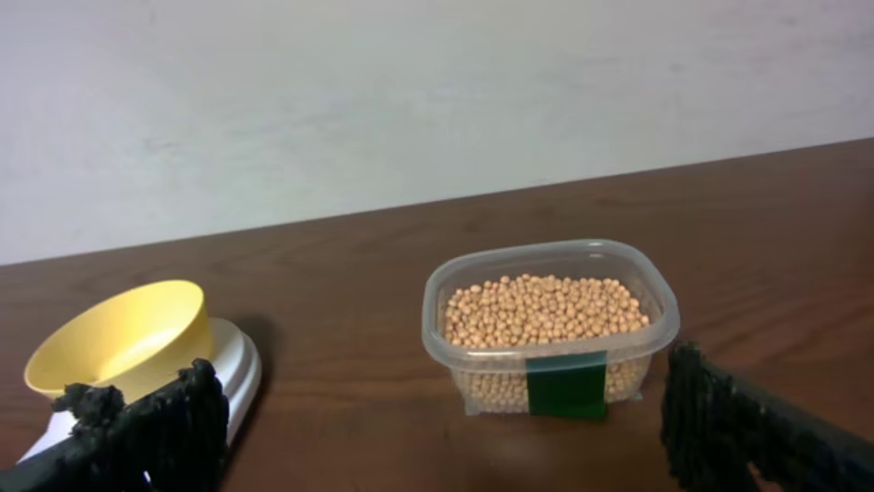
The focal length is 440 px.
After a left-right mirror of this image, would the part of the white scale at 235,360 sit in the left or right half?
Right
Would turning the camera right swing it away from or toward the white scale at 235,360?
Away from
If this photo were rotated 180 degrees, would the pale yellow-green bowl at 138,336 end up left of centre?
No
